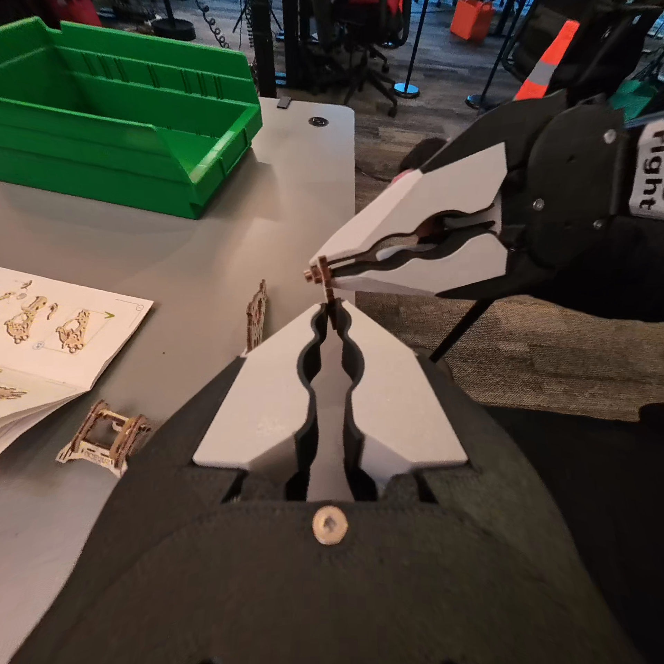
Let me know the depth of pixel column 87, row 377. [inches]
8.5 in.
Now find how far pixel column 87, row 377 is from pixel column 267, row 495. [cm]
23.8 cm.
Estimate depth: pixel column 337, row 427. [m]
0.218 m.
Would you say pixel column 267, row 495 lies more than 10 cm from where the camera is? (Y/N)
N.
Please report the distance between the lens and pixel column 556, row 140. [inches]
5.0 in.
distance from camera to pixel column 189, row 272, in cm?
28.8 cm.
